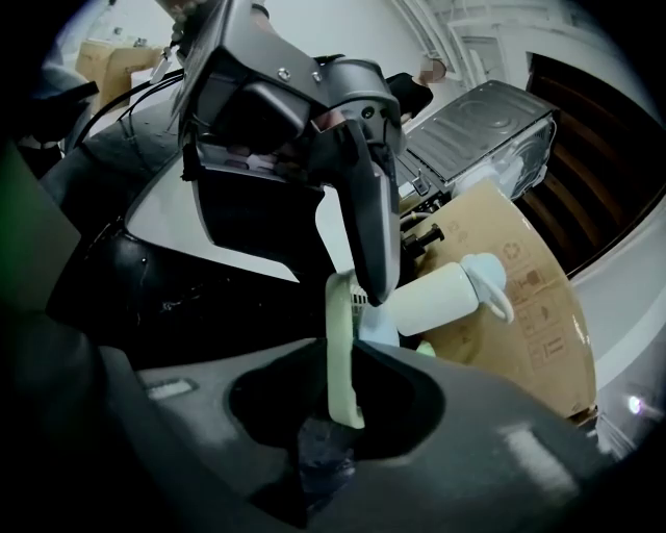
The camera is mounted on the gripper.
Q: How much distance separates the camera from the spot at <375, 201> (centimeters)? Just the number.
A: 9.4
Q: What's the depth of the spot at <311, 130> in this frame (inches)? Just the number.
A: 3.7
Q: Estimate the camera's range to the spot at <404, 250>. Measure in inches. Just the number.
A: 11.7
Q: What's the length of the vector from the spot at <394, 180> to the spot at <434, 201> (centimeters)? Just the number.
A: 71.7
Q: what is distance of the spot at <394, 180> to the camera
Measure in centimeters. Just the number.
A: 10.5
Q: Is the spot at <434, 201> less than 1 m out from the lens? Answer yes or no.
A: yes
